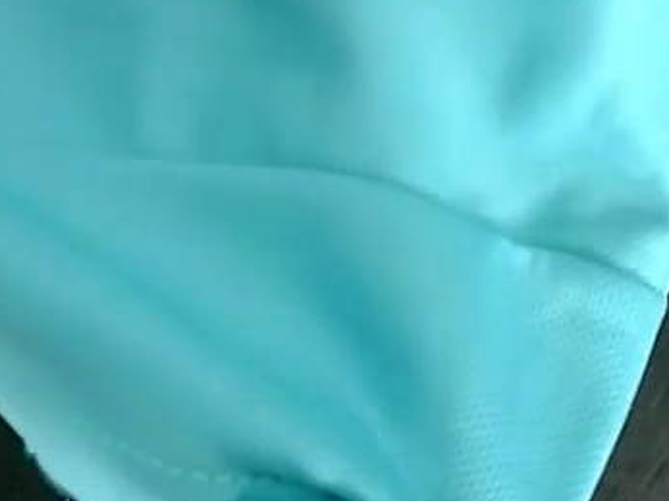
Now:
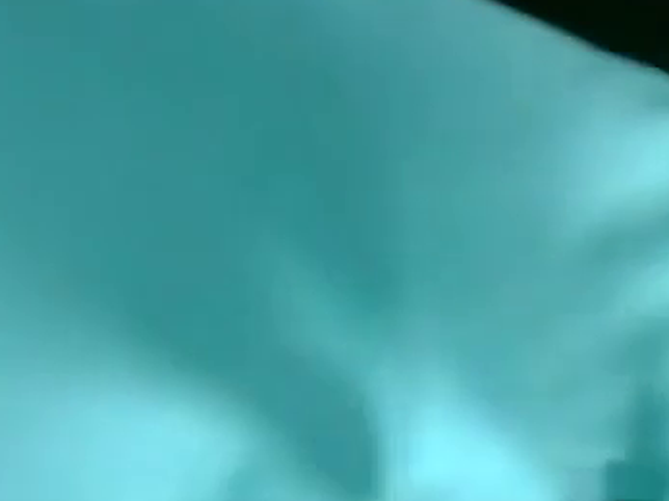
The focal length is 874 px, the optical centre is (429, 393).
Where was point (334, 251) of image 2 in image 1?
out of view
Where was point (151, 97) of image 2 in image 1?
out of view
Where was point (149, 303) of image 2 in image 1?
out of view
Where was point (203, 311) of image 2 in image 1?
out of view
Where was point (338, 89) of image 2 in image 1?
out of view
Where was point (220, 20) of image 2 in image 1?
out of view
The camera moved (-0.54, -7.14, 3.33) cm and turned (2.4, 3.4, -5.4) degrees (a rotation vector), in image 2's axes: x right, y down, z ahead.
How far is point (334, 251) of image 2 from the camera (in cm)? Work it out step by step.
Match in image 1: out of view, so can't triangulate
Depth by eye ~ 13.0 cm
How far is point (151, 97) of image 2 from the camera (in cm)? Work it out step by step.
Match in image 1: out of view, so can't triangulate
Depth by eye ~ 12.3 cm
